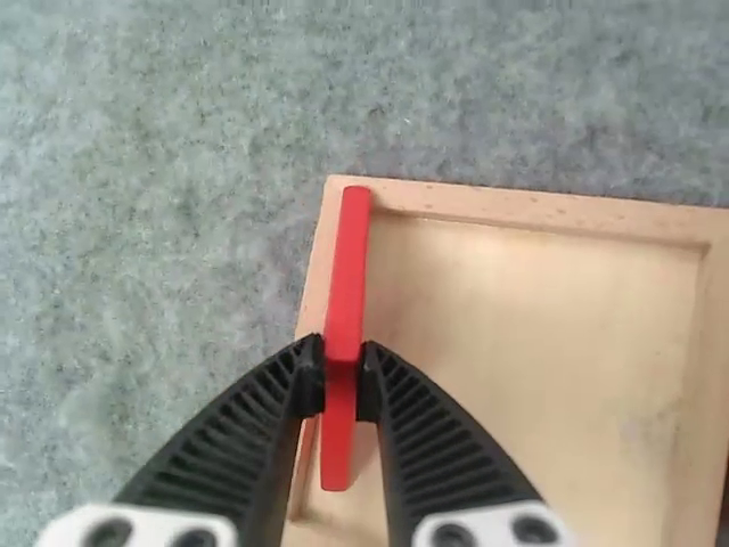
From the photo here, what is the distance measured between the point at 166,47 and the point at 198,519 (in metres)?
0.196

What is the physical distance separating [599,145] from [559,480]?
9.8cm

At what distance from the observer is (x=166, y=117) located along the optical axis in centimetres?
20.5

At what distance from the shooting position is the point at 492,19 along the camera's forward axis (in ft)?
0.557

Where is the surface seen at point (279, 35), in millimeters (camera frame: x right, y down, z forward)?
(-36, -89, 194)

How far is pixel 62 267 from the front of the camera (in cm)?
21.1

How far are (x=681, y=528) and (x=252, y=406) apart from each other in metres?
0.115

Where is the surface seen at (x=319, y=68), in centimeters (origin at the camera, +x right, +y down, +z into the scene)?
(-2.0, -7.4, 18.7)

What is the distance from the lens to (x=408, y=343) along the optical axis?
0.533 ft

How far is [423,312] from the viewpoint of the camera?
16.3 cm

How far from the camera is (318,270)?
0.569 feet

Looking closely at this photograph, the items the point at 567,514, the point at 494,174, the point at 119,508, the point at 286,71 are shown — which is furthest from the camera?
the point at 286,71

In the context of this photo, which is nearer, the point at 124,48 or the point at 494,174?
the point at 494,174

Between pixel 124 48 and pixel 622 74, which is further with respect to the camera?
pixel 124 48

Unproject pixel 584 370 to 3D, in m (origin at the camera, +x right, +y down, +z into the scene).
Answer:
(0.059, 0.027, 0.146)

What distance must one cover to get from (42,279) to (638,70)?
0.233 m

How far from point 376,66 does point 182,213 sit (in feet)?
0.297

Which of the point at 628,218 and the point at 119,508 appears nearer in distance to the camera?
the point at 119,508

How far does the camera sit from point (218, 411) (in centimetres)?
9.6

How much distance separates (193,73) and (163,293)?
0.087 m

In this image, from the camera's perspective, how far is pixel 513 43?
16.7 cm

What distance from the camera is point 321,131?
183 millimetres

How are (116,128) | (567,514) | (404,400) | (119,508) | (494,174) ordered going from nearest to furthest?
(119,508) → (404,400) → (567,514) → (494,174) → (116,128)
